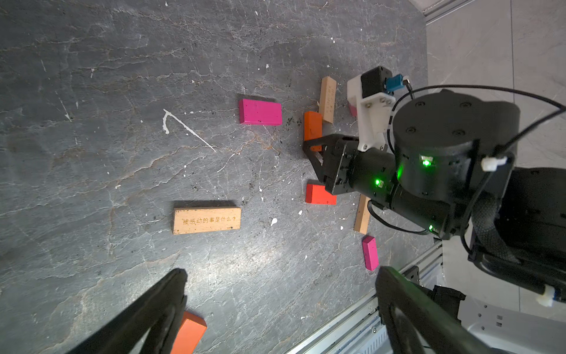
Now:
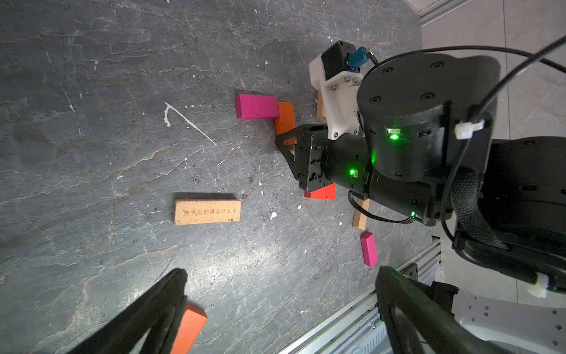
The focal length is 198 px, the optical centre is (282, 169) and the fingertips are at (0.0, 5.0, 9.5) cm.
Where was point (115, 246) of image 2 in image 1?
[113, 256]
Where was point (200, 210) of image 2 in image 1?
[200, 218]
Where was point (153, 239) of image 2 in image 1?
[152, 248]
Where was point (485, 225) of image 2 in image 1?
[501, 242]
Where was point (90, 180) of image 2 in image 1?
[88, 190]
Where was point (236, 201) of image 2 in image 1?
[236, 209]
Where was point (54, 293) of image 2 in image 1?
[51, 305]
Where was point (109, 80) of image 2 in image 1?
[106, 87]
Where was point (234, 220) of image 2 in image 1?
[234, 228]
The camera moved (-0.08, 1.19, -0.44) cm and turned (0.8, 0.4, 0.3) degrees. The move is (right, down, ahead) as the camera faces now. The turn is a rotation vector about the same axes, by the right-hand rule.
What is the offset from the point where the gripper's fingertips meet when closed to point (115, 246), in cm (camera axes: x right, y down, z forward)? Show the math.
Match in image 1: (113, 256)
Lens distortion: small
Without the rotation = (113, 256) rotated by (-0.8, -0.4, -0.3) degrees = (110, 261)
Shift in y = 261 − 246 = 15 px
Pixels from centre = 261 − 169 = 92 px
Depth = (focal length × move down − pixels from centre × move ahead) / shift = (198 × 1.19 − 92 × (-0.44)) / 15 = (235.62 − (-40.48)) / 15 = 276.1 / 15 = 18.4 cm
Right of the camera ≈ -15.5 cm
Down from the camera ≈ 6.7 cm
From the fingertips = (right, down, depth) − fingertips = (-15.5, 6.7, 18.4) − (0.0, 5.0, 9.5) = (-15.5, 1.7, 8.9) cm
Between the fingers? no
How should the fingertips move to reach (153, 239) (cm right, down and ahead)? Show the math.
Match in image 1: (152, 248)
Lens distortion: small
Without the rotation = (152, 248) rotated by (-0.8, -0.4, -0.3) degrees = (150, 252)
Shift in y = 252 − 239 = 13 px
Pixels from centre = 252 − 169 = 83 px
Depth = (focal length × move down − pixels from centre × move ahead) / shift = (198 × 1.19 − 83 × (-0.44)) / 13 = (235.62 − (-36.52)) / 13 = 272.14 / 13 = 20.9 cm
Right of the camera ≈ -13.6 cm
Down from the camera ≈ 6.9 cm
From the fingertips = (right, down, depth) − fingertips = (-13.6, 6.9, 20.9) − (0.0, 5.0, 9.5) = (-13.6, 1.9, 11.4) cm
Between the fingers? no
